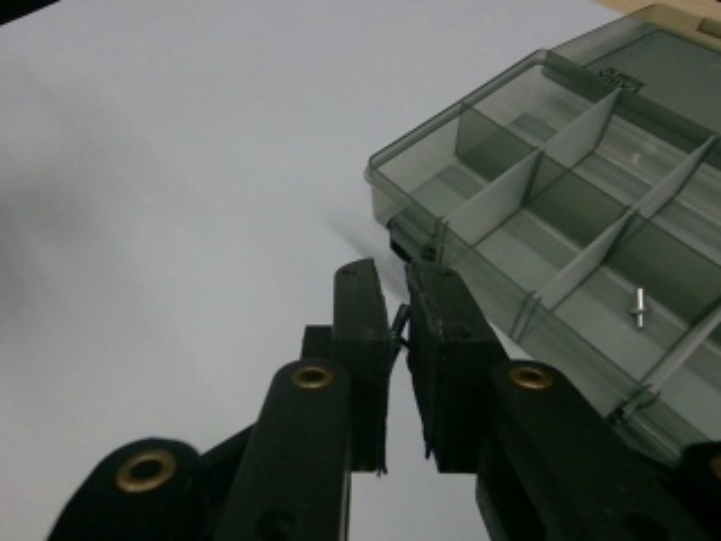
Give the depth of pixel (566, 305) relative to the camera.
22.6 centimeters.

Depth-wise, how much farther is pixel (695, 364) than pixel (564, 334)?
2.8 centimeters.

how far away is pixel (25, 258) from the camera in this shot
25.8 centimeters.

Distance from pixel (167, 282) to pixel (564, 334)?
18.4 centimeters.

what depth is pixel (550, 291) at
19.0 centimeters.

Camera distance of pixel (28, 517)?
18.8 centimeters.

